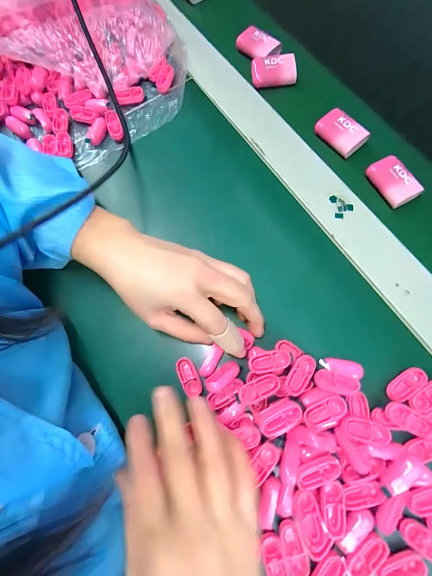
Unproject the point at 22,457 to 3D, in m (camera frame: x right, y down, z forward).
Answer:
(-0.107, 0.094, 0.150)

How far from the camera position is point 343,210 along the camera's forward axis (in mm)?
276

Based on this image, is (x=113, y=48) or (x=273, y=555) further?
(x=113, y=48)

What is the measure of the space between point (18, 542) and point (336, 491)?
203 mm

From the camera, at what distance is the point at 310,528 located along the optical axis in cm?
19.5

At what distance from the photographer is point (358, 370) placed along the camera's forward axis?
22.8cm

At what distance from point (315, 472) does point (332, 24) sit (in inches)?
32.05

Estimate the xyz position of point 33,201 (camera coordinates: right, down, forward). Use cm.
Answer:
(-13.3, -6.3, 19.7)

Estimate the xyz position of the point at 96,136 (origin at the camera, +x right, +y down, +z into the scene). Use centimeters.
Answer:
(-13.7, -17.3, 31.0)

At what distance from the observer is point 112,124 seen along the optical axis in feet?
1.007

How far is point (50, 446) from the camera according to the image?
0.526 ft

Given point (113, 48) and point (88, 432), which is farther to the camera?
point (113, 48)

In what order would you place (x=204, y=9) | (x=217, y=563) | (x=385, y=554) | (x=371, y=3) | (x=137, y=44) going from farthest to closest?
1. (x=371, y=3)
2. (x=204, y=9)
3. (x=137, y=44)
4. (x=385, y=554)
5. (x=217, y=563)

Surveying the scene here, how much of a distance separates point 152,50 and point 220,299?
295 mm

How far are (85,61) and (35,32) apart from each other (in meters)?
0.054

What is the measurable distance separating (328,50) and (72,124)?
626 millimetres

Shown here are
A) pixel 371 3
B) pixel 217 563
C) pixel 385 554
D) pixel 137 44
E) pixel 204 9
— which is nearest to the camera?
pixel 217 563

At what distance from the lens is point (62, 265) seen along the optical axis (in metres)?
0.272

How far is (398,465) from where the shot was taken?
201 mm

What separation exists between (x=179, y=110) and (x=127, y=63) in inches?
3.17

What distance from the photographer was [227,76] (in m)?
0.316

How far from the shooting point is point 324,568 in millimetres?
194

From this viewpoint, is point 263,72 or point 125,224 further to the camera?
point 263,72
